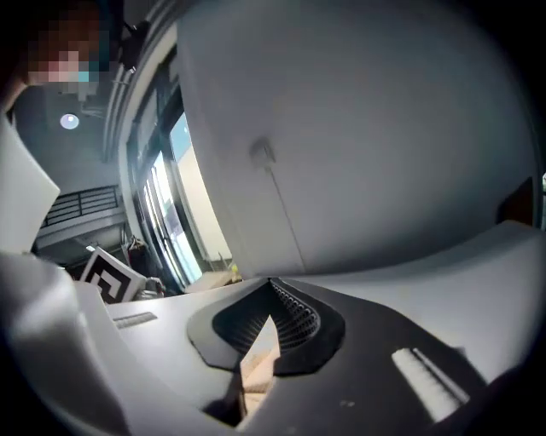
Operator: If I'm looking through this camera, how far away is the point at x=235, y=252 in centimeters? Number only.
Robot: 66.2
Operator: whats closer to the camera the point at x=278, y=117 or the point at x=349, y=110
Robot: point at x=349, y=110
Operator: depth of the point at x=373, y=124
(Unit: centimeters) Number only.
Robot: 30.8
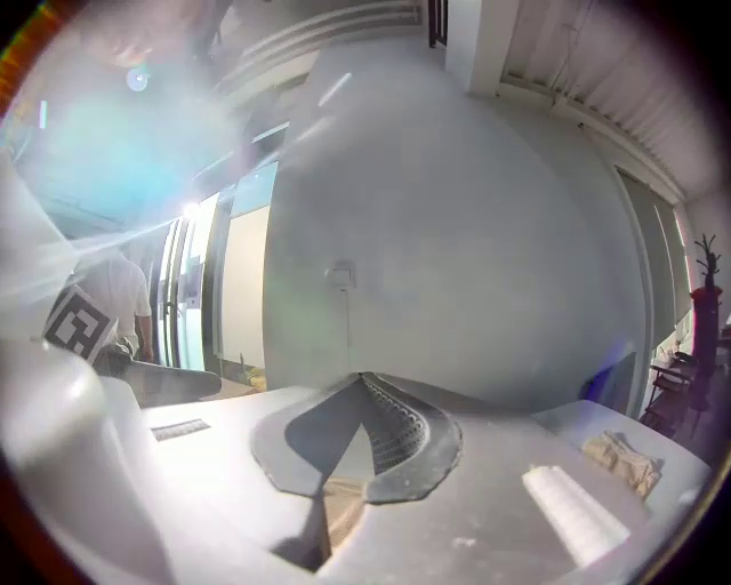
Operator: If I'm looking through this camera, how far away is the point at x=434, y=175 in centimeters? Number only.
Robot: 59.5
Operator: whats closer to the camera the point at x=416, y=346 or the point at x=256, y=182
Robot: point at x=416, y=346
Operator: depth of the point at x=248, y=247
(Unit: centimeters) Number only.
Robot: 110.3
